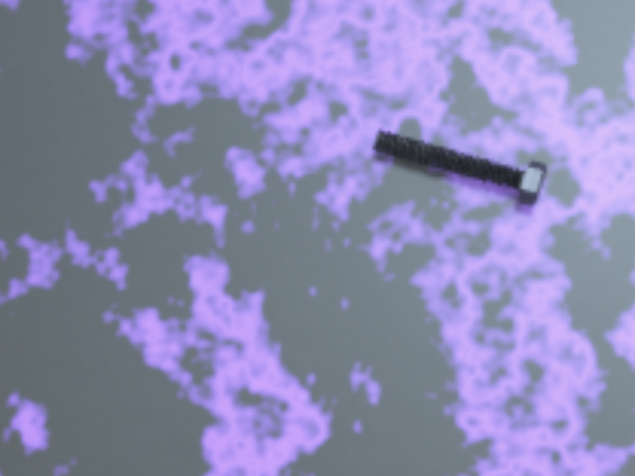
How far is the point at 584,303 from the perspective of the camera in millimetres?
191

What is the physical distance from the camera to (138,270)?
0.676 feet

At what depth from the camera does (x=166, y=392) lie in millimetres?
202

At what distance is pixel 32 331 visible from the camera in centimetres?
20.8

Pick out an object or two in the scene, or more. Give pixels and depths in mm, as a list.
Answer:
- bolt (465,166): 194 mm

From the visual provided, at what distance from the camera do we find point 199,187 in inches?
8.12

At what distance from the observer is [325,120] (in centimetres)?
20.4

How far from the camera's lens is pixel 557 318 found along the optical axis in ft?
0.63
